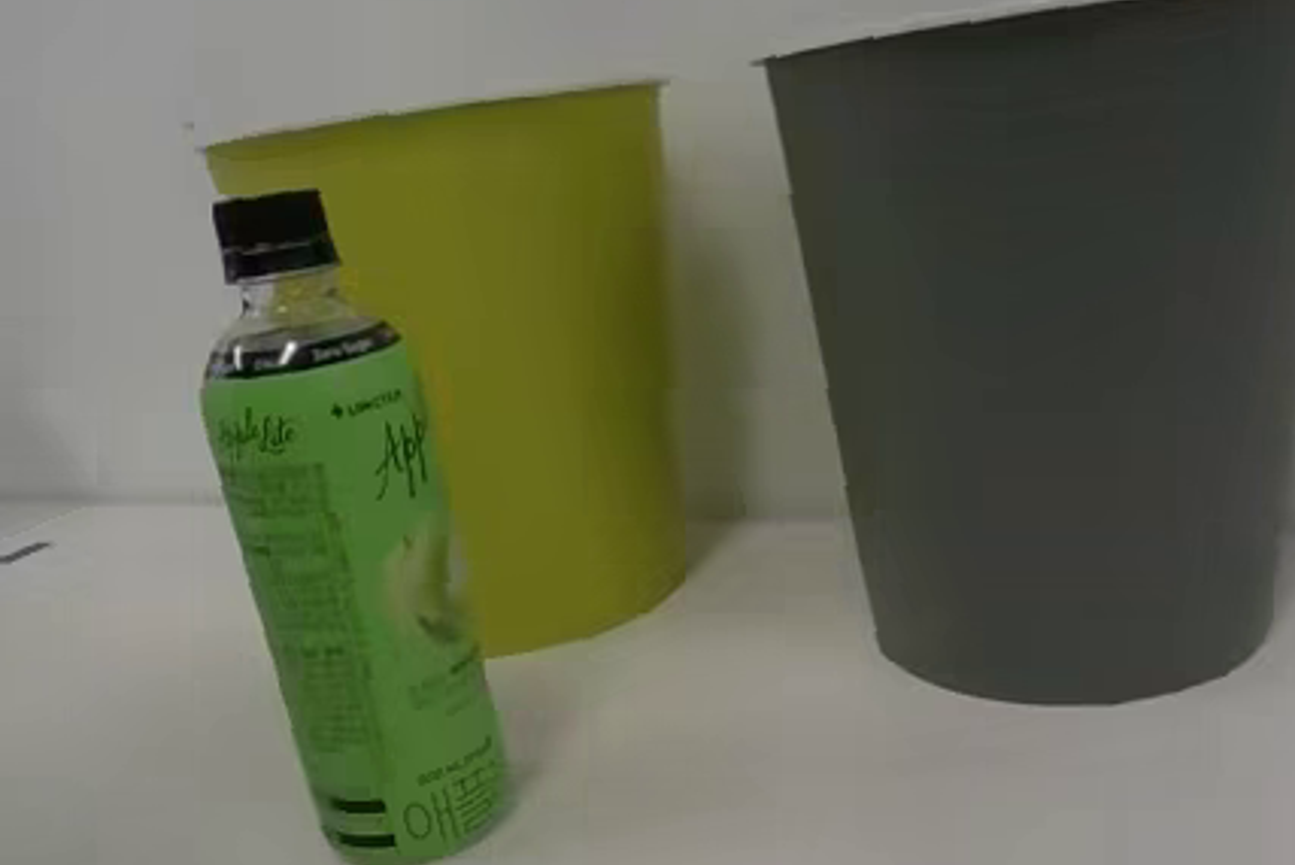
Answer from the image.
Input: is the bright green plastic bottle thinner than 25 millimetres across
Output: no
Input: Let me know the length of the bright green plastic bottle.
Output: roughly 205 millimetres
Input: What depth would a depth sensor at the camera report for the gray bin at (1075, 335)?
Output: roughly 371 millimetres
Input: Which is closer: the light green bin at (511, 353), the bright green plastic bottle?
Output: the bright green plastic bottle
